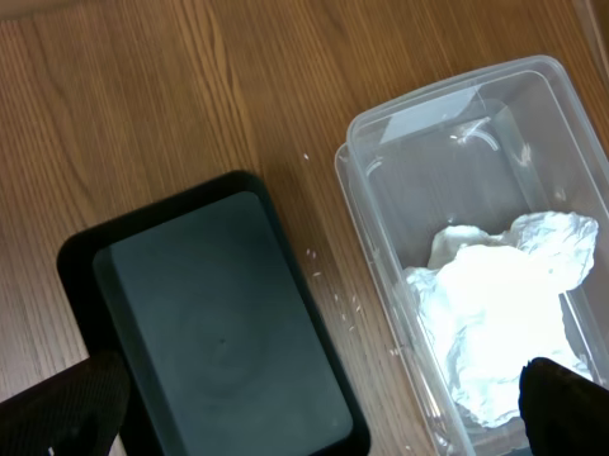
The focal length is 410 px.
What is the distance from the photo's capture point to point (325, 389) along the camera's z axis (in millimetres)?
382

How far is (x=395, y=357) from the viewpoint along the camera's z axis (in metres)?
0.388

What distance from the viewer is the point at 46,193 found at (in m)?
0.403

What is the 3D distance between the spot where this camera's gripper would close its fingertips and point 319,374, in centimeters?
30.6

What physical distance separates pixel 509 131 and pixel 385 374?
0.885 ft

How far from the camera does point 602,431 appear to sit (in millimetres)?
66

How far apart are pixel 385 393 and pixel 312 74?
325mm

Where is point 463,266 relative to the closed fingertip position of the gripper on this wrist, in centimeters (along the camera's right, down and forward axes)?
(12.8, -0.2, 24.0)

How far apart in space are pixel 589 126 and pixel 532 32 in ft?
0.602

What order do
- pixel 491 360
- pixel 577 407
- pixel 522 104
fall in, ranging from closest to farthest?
pixel 577 407 < pixel 491 360 < pixel 522 104

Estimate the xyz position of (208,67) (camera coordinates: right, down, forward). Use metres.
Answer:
(-0.097, -0.163, 0.423)

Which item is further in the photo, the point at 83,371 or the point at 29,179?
the point at 29,179

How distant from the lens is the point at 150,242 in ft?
1.302

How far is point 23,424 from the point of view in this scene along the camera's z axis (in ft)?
0.217

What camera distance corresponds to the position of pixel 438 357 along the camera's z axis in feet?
1.142

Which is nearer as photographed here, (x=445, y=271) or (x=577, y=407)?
(x=577, y=407)

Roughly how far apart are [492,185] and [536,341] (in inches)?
6.19

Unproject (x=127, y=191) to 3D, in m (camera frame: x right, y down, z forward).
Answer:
(-0.169, -0.035, 0.404)

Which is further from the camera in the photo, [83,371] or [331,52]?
[331,52]

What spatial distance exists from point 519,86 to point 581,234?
0.460 ft

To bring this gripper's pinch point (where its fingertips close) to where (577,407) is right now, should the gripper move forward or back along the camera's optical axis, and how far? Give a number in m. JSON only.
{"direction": "back", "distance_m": 0.023}

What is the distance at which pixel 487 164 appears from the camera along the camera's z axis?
1.347 feet

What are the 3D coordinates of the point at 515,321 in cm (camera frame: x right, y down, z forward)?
(17.7, 7.8, 33.4)

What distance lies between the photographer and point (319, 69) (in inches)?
16.76

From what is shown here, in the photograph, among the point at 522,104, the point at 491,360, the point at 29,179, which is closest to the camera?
the point at 491,360

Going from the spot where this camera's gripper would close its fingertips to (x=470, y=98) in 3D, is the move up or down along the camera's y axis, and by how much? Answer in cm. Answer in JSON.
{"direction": "up", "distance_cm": 14.7}

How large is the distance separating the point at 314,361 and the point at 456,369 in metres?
0.127
